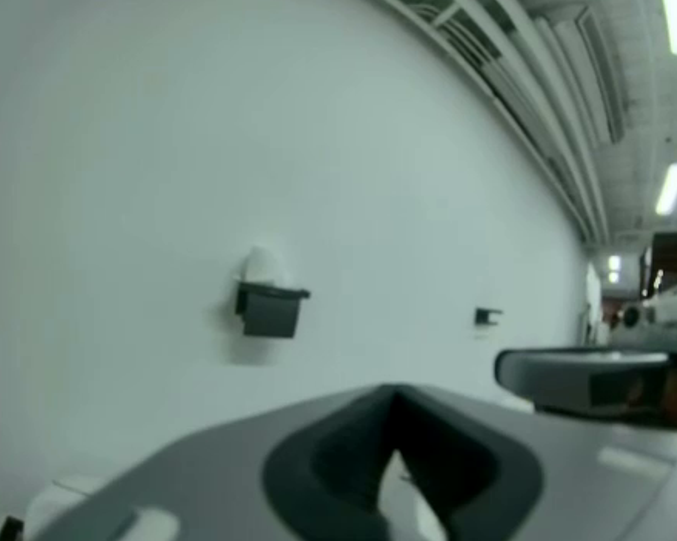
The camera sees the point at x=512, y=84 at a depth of 37.0 in.
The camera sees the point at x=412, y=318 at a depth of 34.8 in.
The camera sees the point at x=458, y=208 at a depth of 39.4 in.
